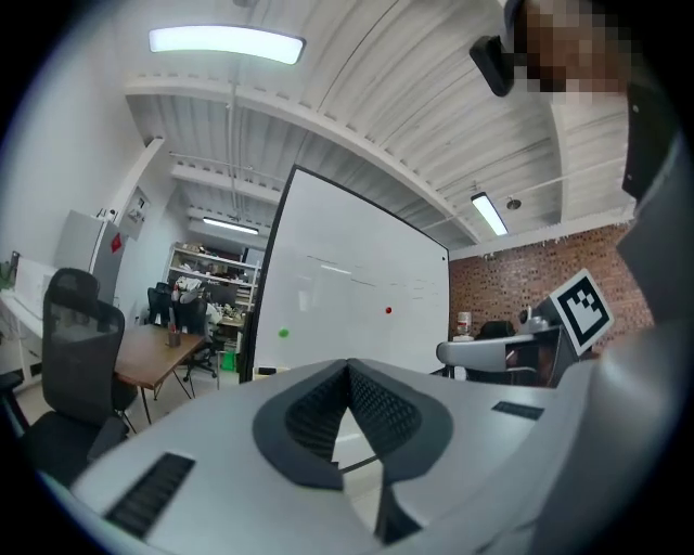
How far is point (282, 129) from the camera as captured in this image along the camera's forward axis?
5.100 ft

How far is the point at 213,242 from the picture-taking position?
4.575 metres

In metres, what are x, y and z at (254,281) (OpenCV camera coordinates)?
(-2.415, 0.129, 3.856)

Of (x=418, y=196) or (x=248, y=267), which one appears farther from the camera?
(x=248, y=267)

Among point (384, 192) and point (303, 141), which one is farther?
point (384, 192)

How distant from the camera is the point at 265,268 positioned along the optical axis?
1.731 feet

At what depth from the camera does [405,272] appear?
36.88 inches

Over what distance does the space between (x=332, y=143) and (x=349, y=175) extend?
606mm

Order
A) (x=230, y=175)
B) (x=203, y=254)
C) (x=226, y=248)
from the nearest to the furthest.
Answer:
(x=230, y=175), (x=203, y=254), (x=226, y=248)

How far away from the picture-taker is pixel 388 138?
1.628 m

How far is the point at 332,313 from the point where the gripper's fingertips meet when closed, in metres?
0.548

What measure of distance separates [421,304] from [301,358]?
78.5 cm

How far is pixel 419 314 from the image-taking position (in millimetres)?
968

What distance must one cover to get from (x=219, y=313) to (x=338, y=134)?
3330 mm

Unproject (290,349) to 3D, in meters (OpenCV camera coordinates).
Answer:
(-0.207, 0.259, 0.532)

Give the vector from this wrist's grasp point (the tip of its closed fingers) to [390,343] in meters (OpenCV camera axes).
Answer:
(0.210, 0.294, 0.691)

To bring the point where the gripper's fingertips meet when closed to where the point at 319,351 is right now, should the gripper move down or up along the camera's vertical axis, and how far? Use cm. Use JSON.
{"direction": "down", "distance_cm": 23.7}

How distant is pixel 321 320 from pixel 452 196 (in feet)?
10.096

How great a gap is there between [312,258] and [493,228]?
318.7 cm

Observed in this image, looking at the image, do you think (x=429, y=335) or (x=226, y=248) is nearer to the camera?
(x=429, y=335)

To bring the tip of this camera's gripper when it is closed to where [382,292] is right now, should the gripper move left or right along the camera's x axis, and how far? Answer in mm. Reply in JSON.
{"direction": "right", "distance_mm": 160}

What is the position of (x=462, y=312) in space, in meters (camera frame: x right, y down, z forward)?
(2.613, 0.842, 3.294)

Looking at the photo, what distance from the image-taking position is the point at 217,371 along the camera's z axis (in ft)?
3.763

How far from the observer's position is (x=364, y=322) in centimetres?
72.7

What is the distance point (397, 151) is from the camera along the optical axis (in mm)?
1800

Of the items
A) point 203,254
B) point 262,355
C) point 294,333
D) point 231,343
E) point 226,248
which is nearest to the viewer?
point 262,355

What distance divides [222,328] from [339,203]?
4.264 m
